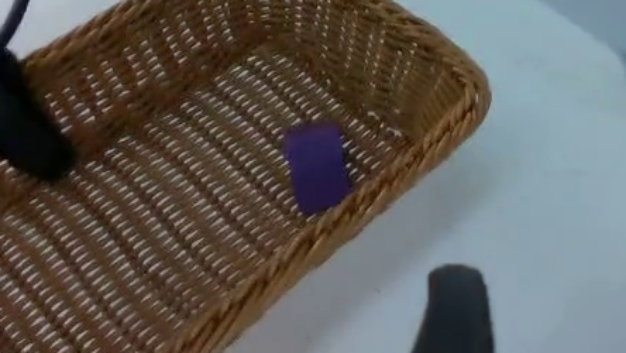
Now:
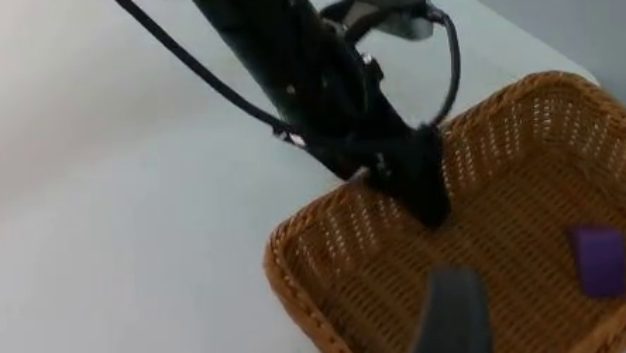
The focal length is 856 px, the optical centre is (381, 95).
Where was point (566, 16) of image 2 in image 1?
out of view
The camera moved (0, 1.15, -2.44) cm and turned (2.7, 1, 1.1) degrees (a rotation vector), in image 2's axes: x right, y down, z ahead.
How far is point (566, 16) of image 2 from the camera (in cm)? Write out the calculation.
Match in image 1: out of view, so can't triangulate
Depth ~ 78.5 cm
